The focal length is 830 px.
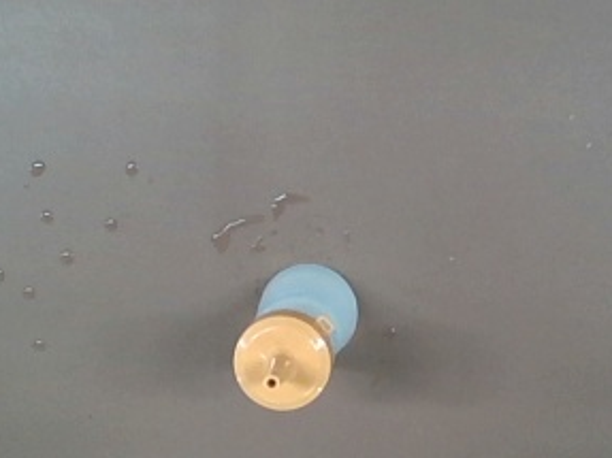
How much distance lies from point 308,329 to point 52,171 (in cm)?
27.0

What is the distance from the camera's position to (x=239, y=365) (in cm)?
44.1

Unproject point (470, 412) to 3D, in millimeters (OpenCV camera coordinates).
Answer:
(121, 135, 597)

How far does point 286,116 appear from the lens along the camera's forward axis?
0.592 metres

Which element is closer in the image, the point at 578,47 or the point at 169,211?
the point at 578,47

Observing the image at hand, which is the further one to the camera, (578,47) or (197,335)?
(197,335)

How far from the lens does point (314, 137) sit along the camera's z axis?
59.1 centimetres

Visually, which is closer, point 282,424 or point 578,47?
point 578,47

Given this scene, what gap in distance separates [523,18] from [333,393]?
11.75 inches

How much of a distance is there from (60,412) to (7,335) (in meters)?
0.070

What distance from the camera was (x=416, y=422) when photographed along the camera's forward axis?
602 mm

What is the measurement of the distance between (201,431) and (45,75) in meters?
0.284

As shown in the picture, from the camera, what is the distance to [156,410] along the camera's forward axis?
619 mm

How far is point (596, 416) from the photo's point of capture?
58.8 centimetres

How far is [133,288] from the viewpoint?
613mm

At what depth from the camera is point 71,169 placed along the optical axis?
0.609 m

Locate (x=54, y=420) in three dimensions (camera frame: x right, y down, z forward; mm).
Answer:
(-191, 147, 627)

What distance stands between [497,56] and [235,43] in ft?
0.601

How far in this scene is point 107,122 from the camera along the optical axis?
0.604 m

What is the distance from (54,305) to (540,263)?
1.175 ft

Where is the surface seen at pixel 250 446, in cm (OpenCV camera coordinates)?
(-4.1, 16.4, 61.5)
